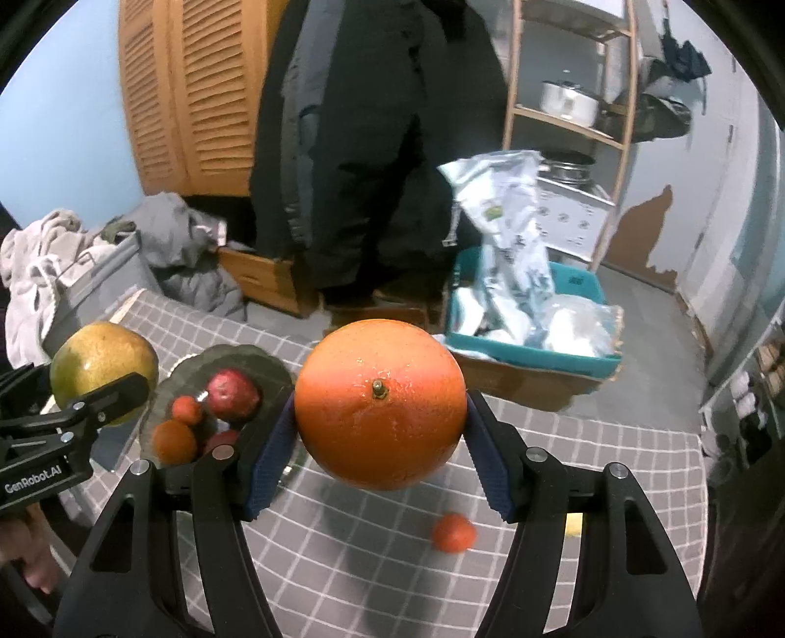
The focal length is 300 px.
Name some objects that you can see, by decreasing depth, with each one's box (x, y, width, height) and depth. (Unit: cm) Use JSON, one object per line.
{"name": "teal plastic basket", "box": [445, 248, 176, 131], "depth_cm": 62.0}
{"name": "white plastic bag", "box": [542, 294, 81, 63], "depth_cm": 48.1}
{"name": "white plastic bag", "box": [439, 151, 115, 194], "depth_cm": 45.2}
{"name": "white cooking pot", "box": [540, 81, 60, 46], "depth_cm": 45.0}
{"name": "black coat", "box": [251, 0, 255, 289], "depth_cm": 41.1}
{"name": "green glass plate", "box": [138, 345, 169, 138], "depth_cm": 38.8}
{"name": "red apple", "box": [207, 369, 55, 54], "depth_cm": 33.0}
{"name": "small orange tomato", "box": [171, 396, 33, 31], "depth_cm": 33.0}
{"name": "small orange tomato", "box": [432, 513, 45, 40], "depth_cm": 23.6}

